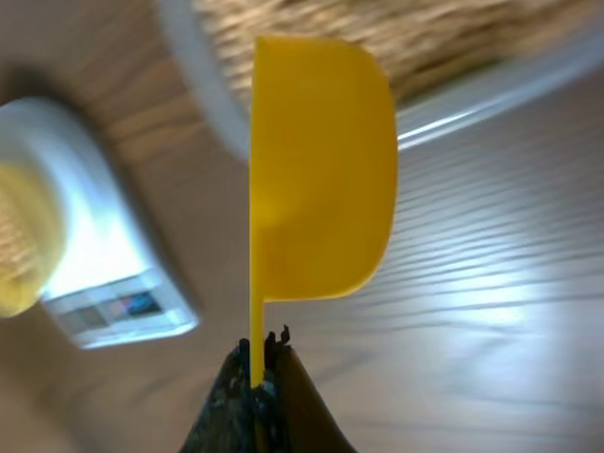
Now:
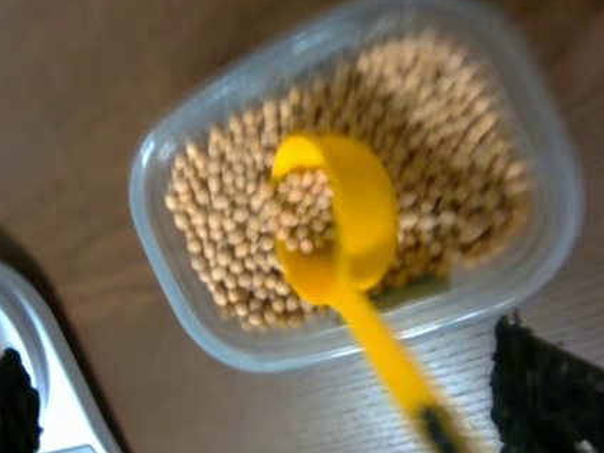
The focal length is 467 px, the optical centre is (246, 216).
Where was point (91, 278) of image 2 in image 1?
[136, 114]
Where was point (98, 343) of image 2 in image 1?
[148, 178]
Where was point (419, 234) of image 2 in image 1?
[475, 15]
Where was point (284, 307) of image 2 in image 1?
hidden
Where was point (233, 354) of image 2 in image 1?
hidden
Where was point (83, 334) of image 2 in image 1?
[134, 171]
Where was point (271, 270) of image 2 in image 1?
hidden
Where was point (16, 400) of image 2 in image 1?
on the gripper
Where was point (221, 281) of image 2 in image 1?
hidden
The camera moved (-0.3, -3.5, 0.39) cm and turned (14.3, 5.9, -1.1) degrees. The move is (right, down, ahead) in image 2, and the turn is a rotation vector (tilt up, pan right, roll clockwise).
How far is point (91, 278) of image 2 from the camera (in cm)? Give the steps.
Same point in image 1: (136, 114)
Lens distortion: small
Without the rotation = (136, 114) rotated by (-14.3, -5.9, 1.1) degrees = (88, 228)
Shift in y = 228 - 278 = -50 px
Pixels from centre = 228 - 216 = 12 px
Depth = (focal length * move down - pixels from centre * move ahead) / shift = (467 * (-3.5) - 12 * 0.39) / (-50) = (-1634.5 - 4.68) / (-50) = -1639.18 / (-50) = 32.8 cm
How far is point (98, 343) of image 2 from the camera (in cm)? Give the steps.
Same point in image 1: (148, 178)
Lens distortion: small
Without the rotation = (148, 178) rotated by (-14.3, -5.9, 1.1) degrees = (95, 294)
Shift in y = 294 - 343 = -49 px
Pixels from centre = 294 - 216 = 78 px
Depth = (focal length * move down - pixels from centre * move ahead) / shift = (467 * (-3.5) - 78 * 0.39) / (-49) = (-1634.5 - 30.42) / (-49) = -1664.92 / (-49) = 34.0 cm
